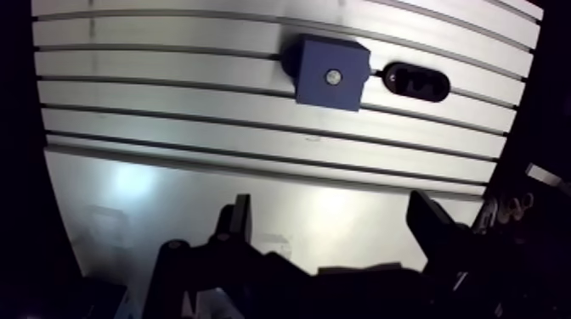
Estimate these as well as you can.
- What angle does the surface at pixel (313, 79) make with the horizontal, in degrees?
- 2°.
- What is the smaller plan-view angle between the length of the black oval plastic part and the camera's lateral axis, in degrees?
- 7°.
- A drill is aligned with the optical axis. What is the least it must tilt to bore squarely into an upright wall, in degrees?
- 63°.
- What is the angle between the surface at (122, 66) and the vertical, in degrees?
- 90°.
